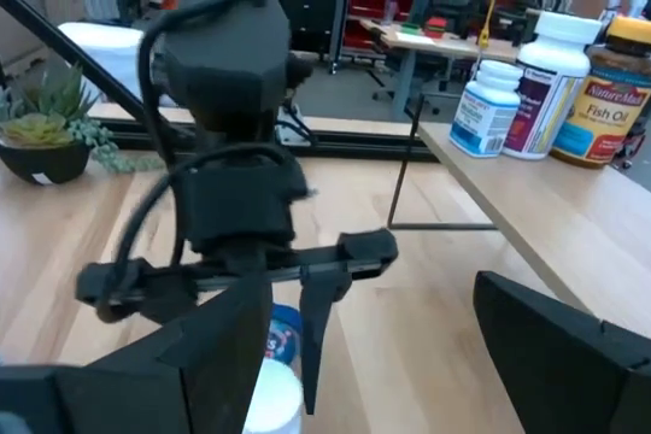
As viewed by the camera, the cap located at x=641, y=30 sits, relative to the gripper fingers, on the right.
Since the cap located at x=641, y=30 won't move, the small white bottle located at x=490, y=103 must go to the right in the image to meet it.
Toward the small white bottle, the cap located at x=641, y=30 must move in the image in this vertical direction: down.
